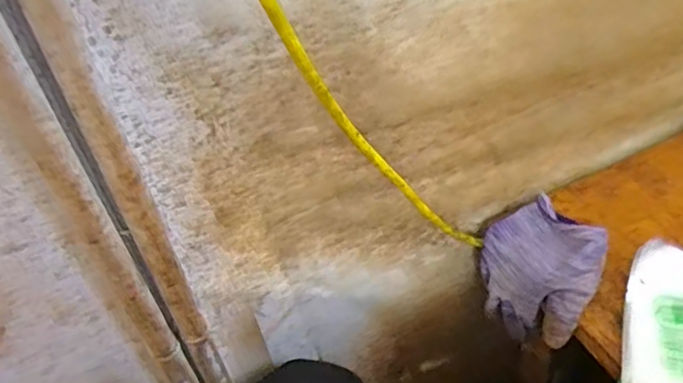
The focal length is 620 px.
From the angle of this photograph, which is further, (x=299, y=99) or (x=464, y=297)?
(x=464, y=297)

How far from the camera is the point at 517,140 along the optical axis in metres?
0.544

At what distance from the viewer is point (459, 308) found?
0.650 m

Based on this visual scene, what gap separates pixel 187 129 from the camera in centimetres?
38.6

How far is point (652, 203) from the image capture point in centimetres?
57.1

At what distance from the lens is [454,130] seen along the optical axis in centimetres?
49.6

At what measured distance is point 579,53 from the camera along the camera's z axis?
0.514 meters

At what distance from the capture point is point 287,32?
1.027 ft

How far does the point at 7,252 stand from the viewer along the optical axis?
377 mm

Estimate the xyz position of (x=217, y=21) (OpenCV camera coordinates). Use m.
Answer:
(-0.066, -0.091, 0.356)

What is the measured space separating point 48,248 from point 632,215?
0.480 meters

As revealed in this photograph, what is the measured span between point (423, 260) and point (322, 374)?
0.141m

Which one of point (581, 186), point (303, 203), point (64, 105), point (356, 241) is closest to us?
point (64, 105)

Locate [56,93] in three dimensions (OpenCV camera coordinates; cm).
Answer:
(-13.9, -4.7, 32.5)

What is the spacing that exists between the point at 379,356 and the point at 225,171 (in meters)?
0.323

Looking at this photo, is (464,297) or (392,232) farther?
(464,297)

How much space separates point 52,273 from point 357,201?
217mm

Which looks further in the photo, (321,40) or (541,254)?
(541,254)

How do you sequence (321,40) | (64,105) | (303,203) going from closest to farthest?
1. (64,105)
2. (321,40)
3. (303,203)

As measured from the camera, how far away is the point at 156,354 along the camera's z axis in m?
0.457

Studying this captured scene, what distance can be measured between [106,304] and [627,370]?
370mm

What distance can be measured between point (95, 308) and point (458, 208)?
306 millimetres

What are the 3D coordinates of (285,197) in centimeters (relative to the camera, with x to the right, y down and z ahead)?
(-4.0, 0.6, 45.5)
